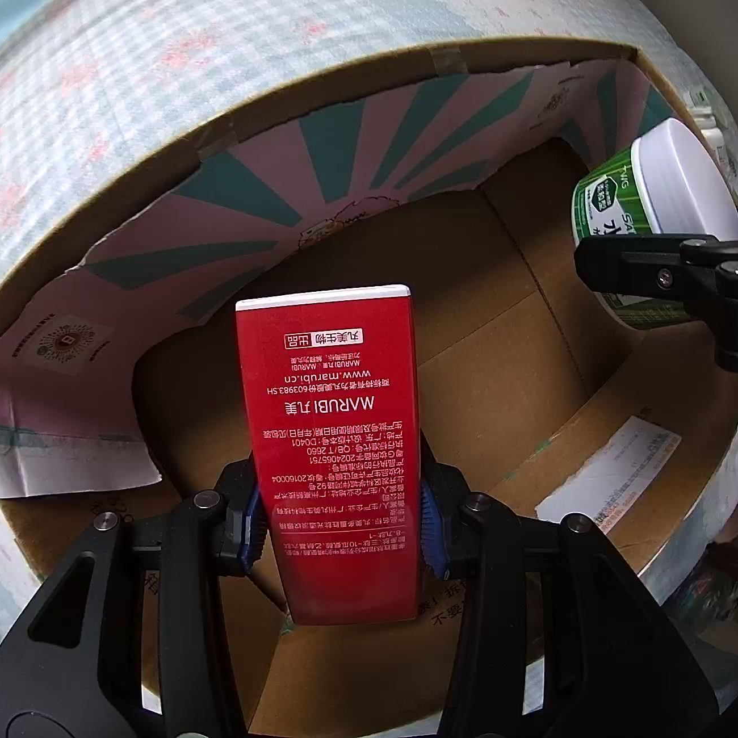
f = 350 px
The range from the camera to the green-labelled tub is 3 inches.
Between the tall red carton and the white shipping label, the object deeper in the scene is the white shipping label.
The direct distance between the green-labelled tub near (x=621, y=226) and the white shipping label near (x=610, y=477) works out to 4 inches.
